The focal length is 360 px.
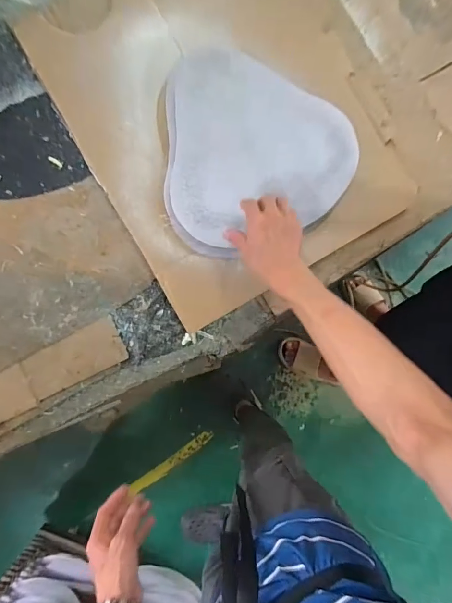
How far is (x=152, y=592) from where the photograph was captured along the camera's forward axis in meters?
1.02

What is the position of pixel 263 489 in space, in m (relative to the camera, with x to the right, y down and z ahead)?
(0.065, 0.326, 0.619)

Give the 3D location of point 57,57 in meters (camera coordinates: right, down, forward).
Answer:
(-0.291, -0.422, 0.623)

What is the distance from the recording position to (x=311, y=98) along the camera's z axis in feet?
2.05

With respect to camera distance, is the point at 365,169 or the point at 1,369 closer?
the point at 1,369

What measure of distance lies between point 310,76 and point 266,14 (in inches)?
5.71

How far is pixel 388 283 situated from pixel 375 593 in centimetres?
123.9

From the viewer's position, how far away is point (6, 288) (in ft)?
1.93

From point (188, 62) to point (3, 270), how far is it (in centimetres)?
46.9

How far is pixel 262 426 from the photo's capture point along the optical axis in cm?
107.1

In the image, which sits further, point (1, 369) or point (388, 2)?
point (388, 2)

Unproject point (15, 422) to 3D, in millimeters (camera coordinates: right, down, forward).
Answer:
(-352, 202, 595)

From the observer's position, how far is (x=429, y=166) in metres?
0.69

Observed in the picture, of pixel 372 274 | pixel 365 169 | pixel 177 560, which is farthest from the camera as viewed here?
pixel 372 274

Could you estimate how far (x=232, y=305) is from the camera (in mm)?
636

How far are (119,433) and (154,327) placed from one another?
2.817 feet

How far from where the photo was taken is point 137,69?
2.078 feet

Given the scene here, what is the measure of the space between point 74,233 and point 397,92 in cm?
65.9

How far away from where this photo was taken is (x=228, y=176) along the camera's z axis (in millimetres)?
627

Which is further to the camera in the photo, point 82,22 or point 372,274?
point 372,274

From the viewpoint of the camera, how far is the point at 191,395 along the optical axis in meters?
1.34

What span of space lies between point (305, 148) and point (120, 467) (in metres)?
1.22

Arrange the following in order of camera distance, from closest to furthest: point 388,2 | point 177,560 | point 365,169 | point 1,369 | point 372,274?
point 1,369 → point 365,169 → point 388,2 → point 177,560 → point 372,274
